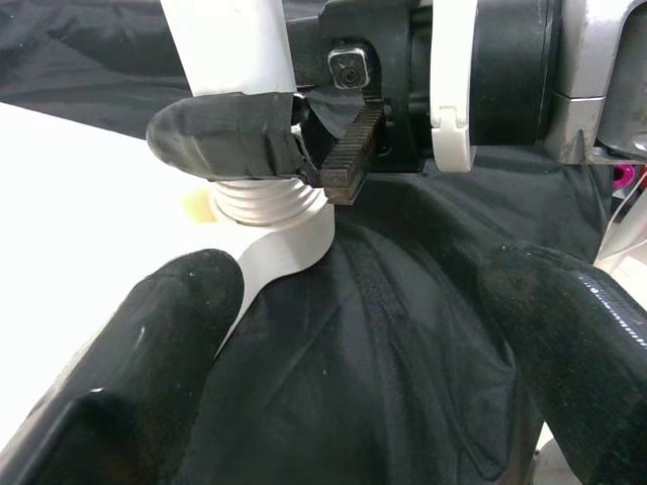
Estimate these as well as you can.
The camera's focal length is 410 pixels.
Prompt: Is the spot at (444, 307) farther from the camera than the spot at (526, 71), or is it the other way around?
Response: the spot at (444, 307)

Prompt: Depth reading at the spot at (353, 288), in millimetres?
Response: 175 mm

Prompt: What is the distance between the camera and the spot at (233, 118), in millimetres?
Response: 117 mm

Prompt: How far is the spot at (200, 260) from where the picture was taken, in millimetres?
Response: 88 mm

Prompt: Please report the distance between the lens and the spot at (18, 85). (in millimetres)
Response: 295 mm

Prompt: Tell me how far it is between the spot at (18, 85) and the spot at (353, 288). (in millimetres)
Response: 299 mm

